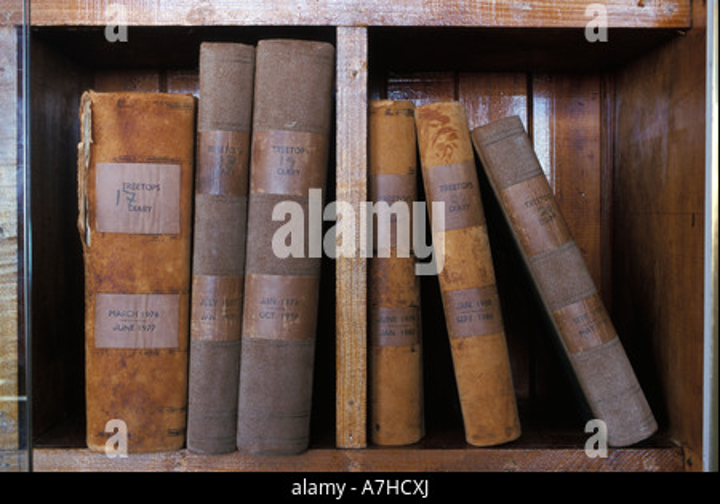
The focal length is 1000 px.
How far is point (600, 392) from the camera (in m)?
0.862
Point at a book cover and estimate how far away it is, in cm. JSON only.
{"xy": [269, 264], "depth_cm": 84.0}
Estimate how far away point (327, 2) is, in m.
0.856
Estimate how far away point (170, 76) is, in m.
1.027
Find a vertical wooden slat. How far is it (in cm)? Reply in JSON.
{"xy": [352, 264], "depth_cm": 85.2}
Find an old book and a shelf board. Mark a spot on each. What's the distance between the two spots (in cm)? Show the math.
Old book: pixel (220, 242), depth ≈ 84.8 cm
Shelf board: pixel (365, 461), depth ≈ 85.5 cm
Offset in the image plane ≈ 22.4 cm
Depth offset = 85.5 − 84.8 = 0.7 cm
Distance = √(offset in the image plane² + depth offset²) = √(22.4² + 0.7²) = 22.4 cm
